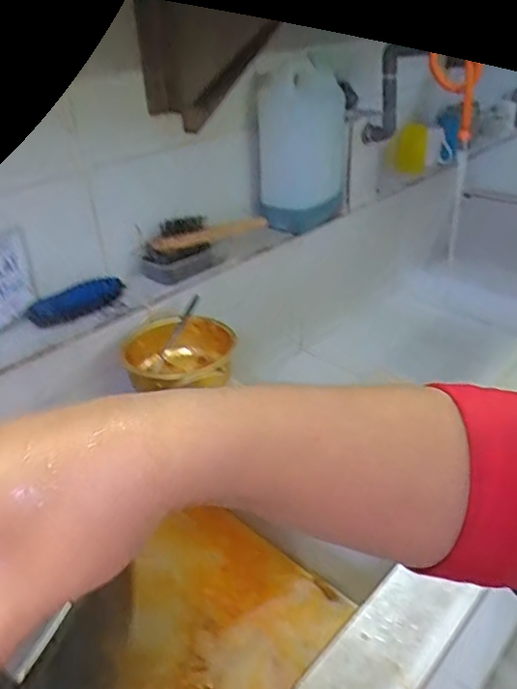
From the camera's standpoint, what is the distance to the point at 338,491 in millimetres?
216

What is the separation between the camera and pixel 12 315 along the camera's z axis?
81.0cm

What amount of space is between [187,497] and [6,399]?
2.065 ft

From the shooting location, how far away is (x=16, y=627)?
0.184 meters

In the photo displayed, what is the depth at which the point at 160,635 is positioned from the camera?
72.6cm

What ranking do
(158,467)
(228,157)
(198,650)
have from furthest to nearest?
(228,157)
(198,650)
(158,467)

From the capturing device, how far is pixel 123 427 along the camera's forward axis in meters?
0.190

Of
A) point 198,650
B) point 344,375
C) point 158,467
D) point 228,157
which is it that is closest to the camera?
point 158,467

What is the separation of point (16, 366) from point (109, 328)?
5.48 inches

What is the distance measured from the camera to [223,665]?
27.43 inches

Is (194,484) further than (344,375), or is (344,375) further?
(344,375)

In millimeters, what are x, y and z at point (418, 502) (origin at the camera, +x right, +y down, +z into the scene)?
(65, 65, 226)

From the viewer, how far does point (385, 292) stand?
1199 mm

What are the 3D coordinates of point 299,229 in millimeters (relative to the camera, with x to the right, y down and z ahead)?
(77, -216, 1036)

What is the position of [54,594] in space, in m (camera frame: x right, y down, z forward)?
(-0.068, 0.083, 0.184)

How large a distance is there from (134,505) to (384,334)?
3.706 feet

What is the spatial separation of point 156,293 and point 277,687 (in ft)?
1.911

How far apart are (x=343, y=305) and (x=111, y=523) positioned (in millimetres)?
1046

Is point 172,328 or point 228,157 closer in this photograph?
point 172,328

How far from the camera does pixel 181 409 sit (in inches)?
7.98

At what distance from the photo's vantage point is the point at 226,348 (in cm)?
86.5

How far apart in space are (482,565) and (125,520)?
177 millimetres

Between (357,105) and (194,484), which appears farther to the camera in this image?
(357,105)
